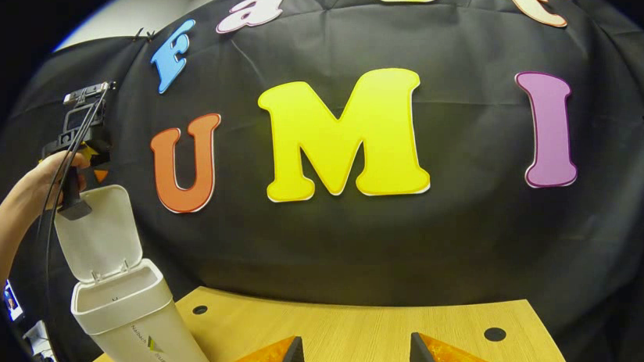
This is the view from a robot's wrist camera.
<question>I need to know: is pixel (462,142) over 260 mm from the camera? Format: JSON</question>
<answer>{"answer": true}</answer>
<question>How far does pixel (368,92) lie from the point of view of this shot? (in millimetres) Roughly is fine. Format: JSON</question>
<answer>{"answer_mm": 466}</answer>
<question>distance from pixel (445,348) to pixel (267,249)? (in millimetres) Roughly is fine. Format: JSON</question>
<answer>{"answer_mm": 542}</answer>
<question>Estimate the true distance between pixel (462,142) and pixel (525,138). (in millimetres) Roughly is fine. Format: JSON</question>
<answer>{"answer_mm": 140}</answer>
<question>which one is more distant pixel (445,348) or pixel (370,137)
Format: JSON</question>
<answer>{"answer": "pixel (370,137)"}</answer>
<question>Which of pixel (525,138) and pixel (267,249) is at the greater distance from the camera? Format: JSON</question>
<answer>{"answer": "pixel (267,249)"}</answer>
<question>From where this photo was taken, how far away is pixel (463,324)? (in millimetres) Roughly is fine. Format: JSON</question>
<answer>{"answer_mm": 408}</answer>
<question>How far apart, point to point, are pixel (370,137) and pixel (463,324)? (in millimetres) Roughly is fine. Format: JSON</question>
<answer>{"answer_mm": 516}</answer>
